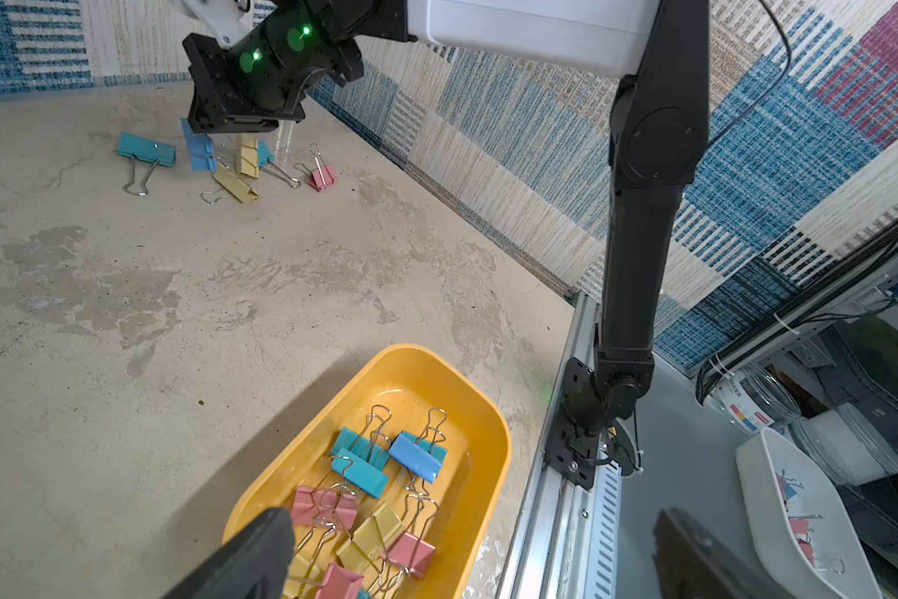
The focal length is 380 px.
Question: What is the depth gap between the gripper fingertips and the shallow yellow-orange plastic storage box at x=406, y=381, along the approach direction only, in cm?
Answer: 28.2 centimetres.

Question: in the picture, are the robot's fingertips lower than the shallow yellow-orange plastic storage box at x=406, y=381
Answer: Yes.

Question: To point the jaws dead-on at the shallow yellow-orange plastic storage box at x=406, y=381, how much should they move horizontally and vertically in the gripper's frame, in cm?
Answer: 7.9 centimetres left and 16.9 centimetres down.

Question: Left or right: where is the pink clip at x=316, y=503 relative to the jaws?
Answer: Left.

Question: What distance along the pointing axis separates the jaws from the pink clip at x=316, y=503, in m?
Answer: 0.149 metres.

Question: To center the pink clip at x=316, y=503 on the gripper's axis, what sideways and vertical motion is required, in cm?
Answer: 13.2 centimetres left and 18.5 centimetres down.

